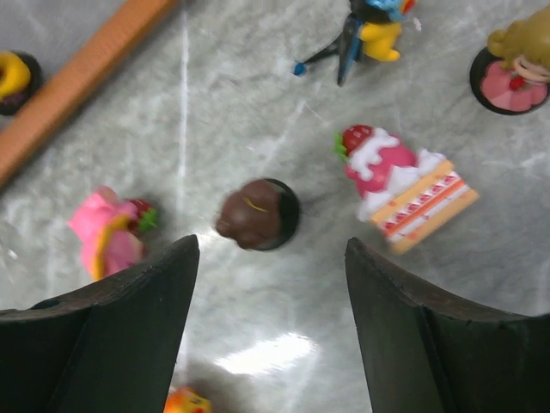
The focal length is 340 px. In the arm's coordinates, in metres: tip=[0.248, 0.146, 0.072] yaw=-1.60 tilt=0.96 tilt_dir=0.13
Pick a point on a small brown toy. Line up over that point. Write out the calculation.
Small brown toy: at (260, 214)
Spot straight below the gripper: (295, 241)
Error right in the picture ≈ -0.009 m
Error up in the picture ≈ 0.015 m
Picture right, in the arm's axes = (cos(yaw), sin(yaw)) = (cos(-1.60), sin(-1.60)) = (-0.029, -1.000)
Picture up, in the arm's axes = (-sin(yaw), cos(yaw)) = (1.000, -0.029)
Move = error right · picture right + error up · picture up = -0.009 · (-0.029, -1.000) + 0.015 · (1.000, -0.029) = (0.015, 0.009) m
Target = tip + move = (0.248, 0.146) + (0.015, 0.009) = (0.263, 0.155) m
Length of the move = √(0.015² + 0.009²) = 0.017 m
Already lined up (within 0.02 m)? 0.017 < 0.02, so yes
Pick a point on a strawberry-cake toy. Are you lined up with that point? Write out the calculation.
Strawberry-cake toy: at (411, 191)
Spot straight below the gripper: (295, 241)
Error right in the picture ≈ 0.063 m
Error up in the picture ≈ 0.026 m
Picture right, in the arm's axes = (cos(yaw), sin(yaw)) = (cos(-1.60), sin(-1.60)) = (-0.029, -1.000)
Picture up, in the arm's axes = (-sin(yaw), cos(yaw)) = (1.000, -0.029)
Move = error right · picture right + error up · picture up = 0.063 · (-0.029, -1.000) + 0.026 · (1.000, -0.029) = (0.024, -0.064) m
Target = tip + move = (0.248, 0.146) + (0.024, -0.064) = (0.272, 0.082) m
Length of the move = √(0.024² + (-0.064)²) = 0.068 m
Lined up (within 0.02 m)? 0.068 ≥ 0.02, so no
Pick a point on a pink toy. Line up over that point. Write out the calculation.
Pink toy: at (104, 219)
Spot straight below the gripper: (295, 241)
Error right in the picture ≈ -0.109 m
Error up in the picture ≈ 0.013 m
Picture right, in the arm's axes = (cos(yaw), sin(yaw)) = (cos(-1.60), sin(-1.60)) = (-0.029, -1.000)
Picture up, in the arm's axes = (-sin(yaw), cos(yaw)) = (1.000, -0.029)
Move = error right · picture right + error up · picture up = -0.109 · (-0.029, -1.000) + 0.013 · (1.000, -0.029) = (0.016, 0.109) m
Target = tip + move = (0.248, 0.146) + (0.016, 0.109) = (0.264, 0.255) m
Length of the move = √(0.016² + 0.109²) = 0.110 m
Already lined up (within 0.02 m)? 0.110 ≥ 0.02, so no
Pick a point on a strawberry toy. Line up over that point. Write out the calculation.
Strawberry toy: at (356, 133)
Spot straight below the gripper: (295, 241)
Error right in the picture ≈ 0.037 m
Error up in the picture ≈ 0.059 m
Picture right, in the arm's axes = (cos(yaw), sin(yaw)) = (cos(-1.60), sin(-1.60)) = (-0.029, -1.000)
Picture up, in the arm's axes = (-sin(yaw), cos(yaw)) = (1.000, -0.029)
Move = error right · picture right + error up · picture up = 0.037 · (-0.029, -1.000) + 0.059 · (1.000, -0.029) = (0.058, -0.039) m
Target = tip + move = (0.248, 0.146) + (0.058, -0.039) = (0.306, 0.107) m
Length of the move = √(0.058² + (-0.039)²) = 0.070 m
Already lined up (within 0.02 m)? 0.070 ≥ 0.02, so no
